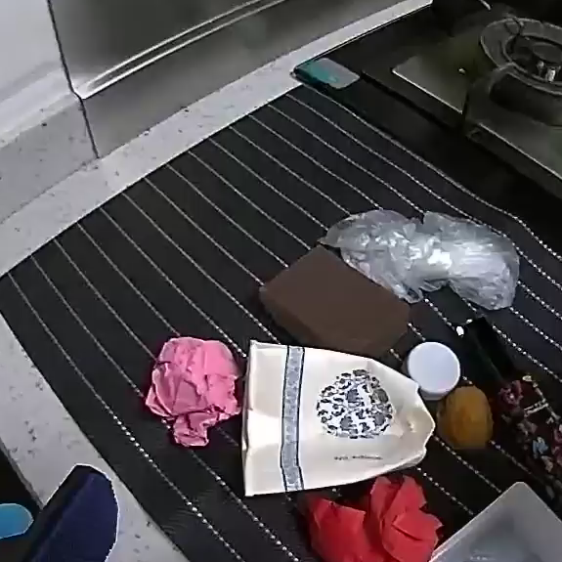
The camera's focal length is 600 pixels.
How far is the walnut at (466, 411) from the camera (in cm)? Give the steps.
Actual span ≈ 3.7 cm
Endpoints: (466, 383), (466, 451)
Apparent span = 451 - 383 = 68 px
Distance = focal length · actual span / apparent span = 600 · 3.7 / 68 = 32.6 cm
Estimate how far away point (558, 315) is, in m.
0.378
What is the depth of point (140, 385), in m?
0.325
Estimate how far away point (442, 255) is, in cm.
34.8
